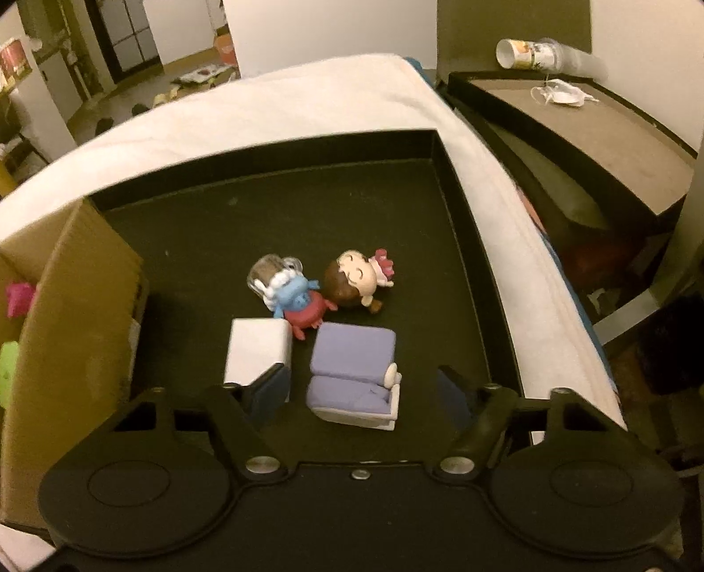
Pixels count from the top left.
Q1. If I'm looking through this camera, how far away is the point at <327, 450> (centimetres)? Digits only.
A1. 16.6

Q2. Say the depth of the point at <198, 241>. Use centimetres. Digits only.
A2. 26.1

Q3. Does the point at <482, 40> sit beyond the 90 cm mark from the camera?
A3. no

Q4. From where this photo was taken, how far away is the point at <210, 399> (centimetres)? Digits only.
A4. 8.0

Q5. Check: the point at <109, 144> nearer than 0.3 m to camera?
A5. no

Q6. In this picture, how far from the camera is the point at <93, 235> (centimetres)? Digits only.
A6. 14.9

